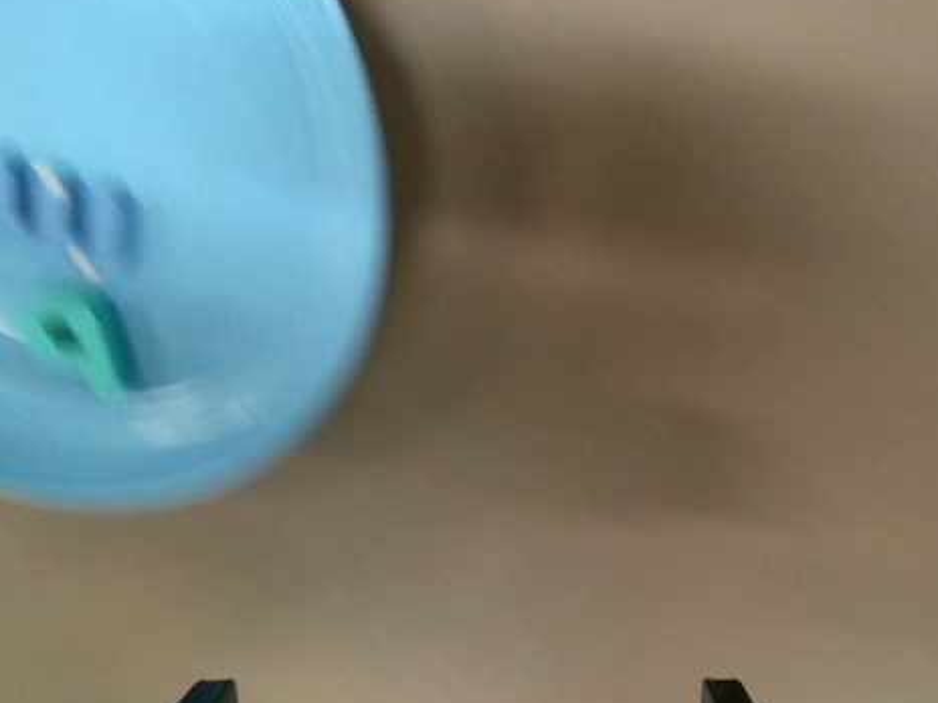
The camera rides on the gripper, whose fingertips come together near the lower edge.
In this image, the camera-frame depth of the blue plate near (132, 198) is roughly 20.3 centimeters.
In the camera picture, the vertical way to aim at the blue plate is up.
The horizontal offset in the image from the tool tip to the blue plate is 9.1 centimeters left.
